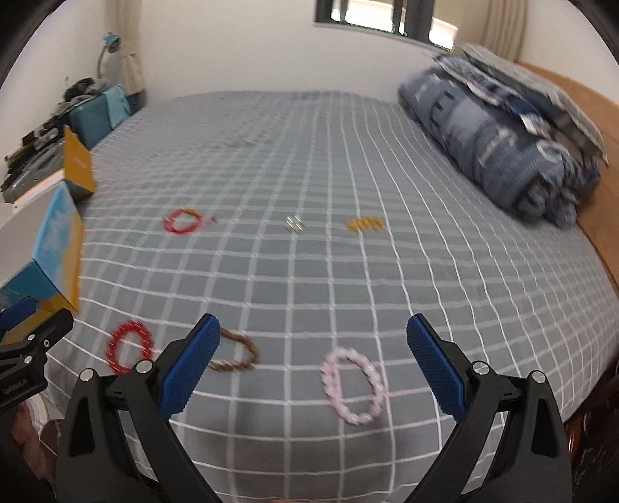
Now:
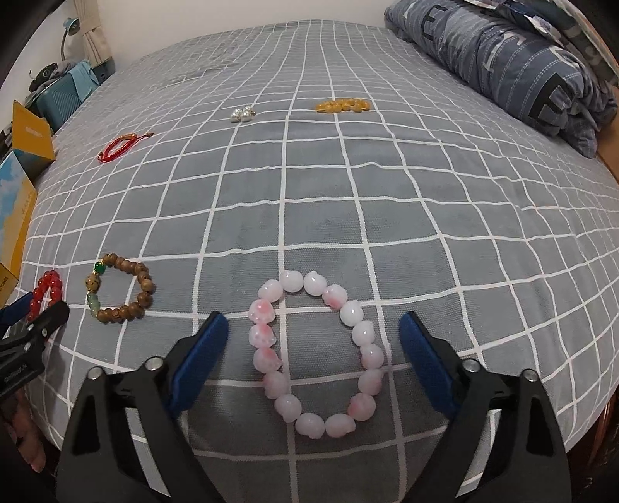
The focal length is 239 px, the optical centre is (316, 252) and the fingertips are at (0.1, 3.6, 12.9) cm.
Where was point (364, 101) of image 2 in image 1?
[379, 219]
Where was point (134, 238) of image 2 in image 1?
[231, 316]
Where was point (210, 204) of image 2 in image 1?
[286, 300]
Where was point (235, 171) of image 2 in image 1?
[299, 279]
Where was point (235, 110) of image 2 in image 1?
[288, 217]
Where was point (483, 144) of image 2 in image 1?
[461, 255]
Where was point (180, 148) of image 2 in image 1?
[249, 245]
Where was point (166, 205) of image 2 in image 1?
[253, 297]
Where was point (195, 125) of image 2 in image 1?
[256, 224]
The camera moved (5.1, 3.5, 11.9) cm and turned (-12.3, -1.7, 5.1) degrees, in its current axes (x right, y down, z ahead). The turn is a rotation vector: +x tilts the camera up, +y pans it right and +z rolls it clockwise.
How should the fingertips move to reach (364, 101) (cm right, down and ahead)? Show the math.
In image 1: (379, 219)
Lens distortion: too large to triangulate
Estimated depth ≈ 23.7 cm
Right of the camera ≈ 5.7 cm
Down from the camera ≈ -17.7 cm
Offset = (right, down, depth) - fingertips = (5.7, -17.7, 23.7) - (0.1, 3.6, 12.9) = (5.6, -21.3, 10.8) cm
If I closed now, would that point be between the fingertips? no
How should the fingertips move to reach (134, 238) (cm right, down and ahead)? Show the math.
In image 1: (231, 316)
Lens distortion: too large to triangulate
Estimated depth ≈ 13.5 cm
Right of the camera ≈ -13.1 cm
Down from the camera ≈ -1.0 cm
Offset = (right, down, depth) - fingertips = (-13.1, -1.0, 13.5) - (0.1, 3.6, 12.9) = (-13.2, -4.6, 0.6) cm
If I closed now, would that point be between the fingertips? no
